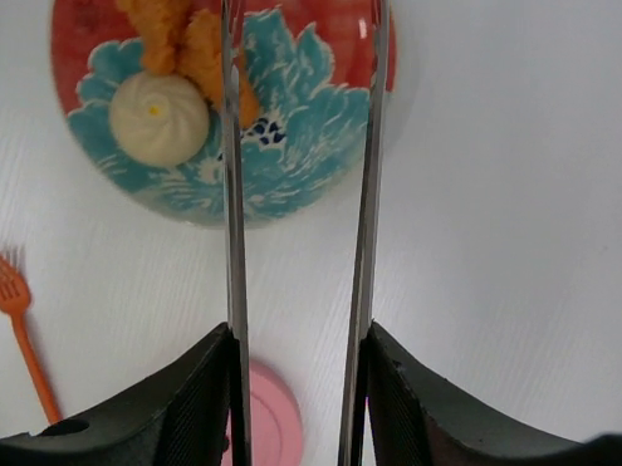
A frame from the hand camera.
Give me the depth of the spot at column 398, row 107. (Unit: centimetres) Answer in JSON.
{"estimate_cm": 34.8}
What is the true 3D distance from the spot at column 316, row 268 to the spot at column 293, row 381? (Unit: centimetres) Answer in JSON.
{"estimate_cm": 8.6}
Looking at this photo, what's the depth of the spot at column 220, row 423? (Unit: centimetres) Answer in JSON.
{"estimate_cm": 11.3}
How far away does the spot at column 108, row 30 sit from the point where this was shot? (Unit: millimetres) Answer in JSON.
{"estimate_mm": 317}
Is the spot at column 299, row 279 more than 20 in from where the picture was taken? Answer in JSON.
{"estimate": false}
